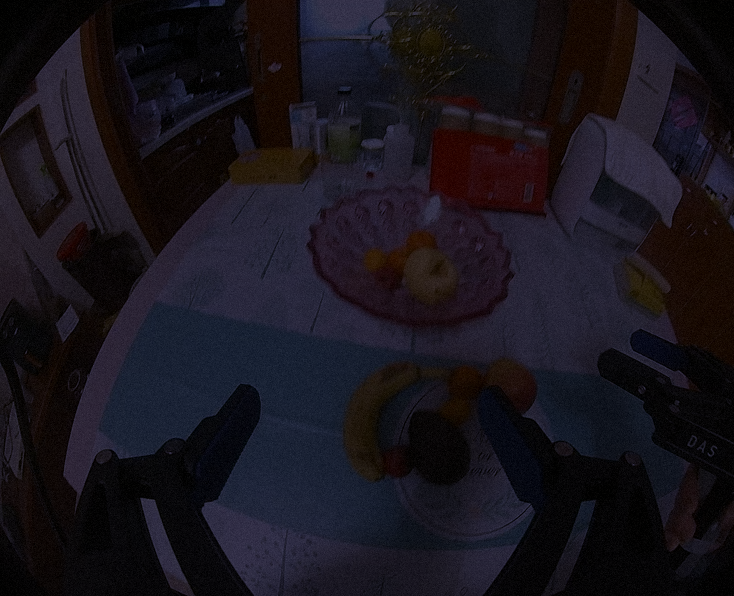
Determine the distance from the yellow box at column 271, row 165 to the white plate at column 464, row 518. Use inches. 27.0 inches
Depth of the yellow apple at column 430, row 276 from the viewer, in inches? 12.9 inches
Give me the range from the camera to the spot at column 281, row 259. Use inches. 16.6 inches
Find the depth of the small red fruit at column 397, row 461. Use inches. 9.2 inches
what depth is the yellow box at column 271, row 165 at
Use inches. 20.8 inches
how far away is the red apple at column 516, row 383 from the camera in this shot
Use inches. 10.0 inches
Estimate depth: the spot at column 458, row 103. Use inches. 16.2 inches
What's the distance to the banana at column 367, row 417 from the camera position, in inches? 10.3 inches
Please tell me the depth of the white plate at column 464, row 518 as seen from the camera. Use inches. 8.8 inches
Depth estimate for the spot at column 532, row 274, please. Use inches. 16.9 inches
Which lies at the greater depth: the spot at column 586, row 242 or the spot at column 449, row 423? The spot at column 586, row 242
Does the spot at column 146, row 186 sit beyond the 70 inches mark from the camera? No
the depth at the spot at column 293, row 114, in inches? 21.6 inches
